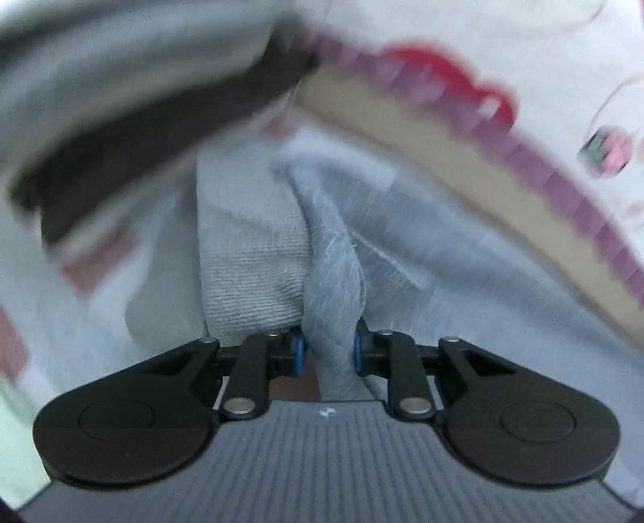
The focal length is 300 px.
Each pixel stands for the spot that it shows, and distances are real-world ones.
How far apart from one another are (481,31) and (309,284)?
35.3 cm

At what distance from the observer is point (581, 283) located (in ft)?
1.233

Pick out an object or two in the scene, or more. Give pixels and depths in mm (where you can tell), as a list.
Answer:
- grey garment (334, 258)
- checked blanket (105, 258): 206 mm

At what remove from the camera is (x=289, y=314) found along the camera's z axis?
128 mm

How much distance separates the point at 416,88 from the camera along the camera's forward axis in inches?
12.91

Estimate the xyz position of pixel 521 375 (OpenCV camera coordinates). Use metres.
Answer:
(0.056, 0.034, 0.068)

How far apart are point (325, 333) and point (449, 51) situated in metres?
0.352

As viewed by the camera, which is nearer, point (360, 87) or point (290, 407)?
point (290, 407)

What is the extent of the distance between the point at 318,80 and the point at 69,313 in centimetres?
40.0

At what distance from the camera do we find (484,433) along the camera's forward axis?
52 mm

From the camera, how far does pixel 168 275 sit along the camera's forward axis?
22.1 cm

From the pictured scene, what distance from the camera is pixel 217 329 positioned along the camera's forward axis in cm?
12.3

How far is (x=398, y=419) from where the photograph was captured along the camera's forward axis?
0.062 m

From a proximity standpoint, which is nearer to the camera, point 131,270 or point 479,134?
point 131,270

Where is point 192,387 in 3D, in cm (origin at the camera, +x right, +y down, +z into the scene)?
(-3.6, 3.5, 7.0)

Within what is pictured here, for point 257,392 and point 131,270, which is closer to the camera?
point 257,392

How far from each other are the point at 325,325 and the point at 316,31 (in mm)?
385

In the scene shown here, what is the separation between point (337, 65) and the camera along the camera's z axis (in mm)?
347
